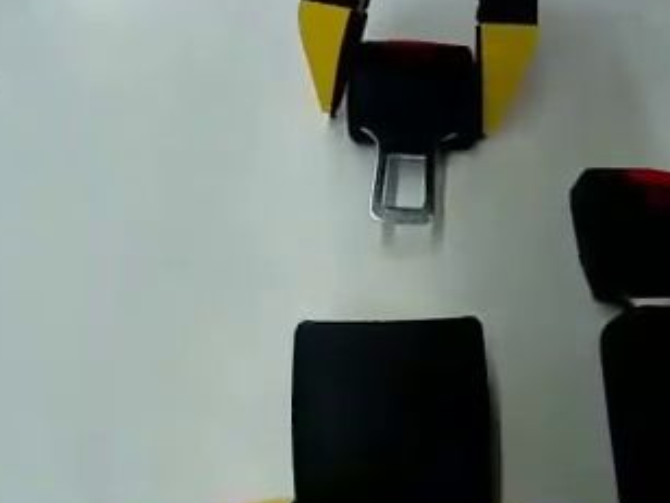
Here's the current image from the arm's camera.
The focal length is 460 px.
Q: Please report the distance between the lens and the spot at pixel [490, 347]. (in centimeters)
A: It's about 13.7 cm away.
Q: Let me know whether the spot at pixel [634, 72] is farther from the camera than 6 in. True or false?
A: true
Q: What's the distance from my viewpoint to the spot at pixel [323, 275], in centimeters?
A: About 15.6 cm from the camera.
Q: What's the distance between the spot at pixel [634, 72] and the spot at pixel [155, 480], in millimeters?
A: About 281 mm.
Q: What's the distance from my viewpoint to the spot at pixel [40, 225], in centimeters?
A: It's about 18.7 cm away.
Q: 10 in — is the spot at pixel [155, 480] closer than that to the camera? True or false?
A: true
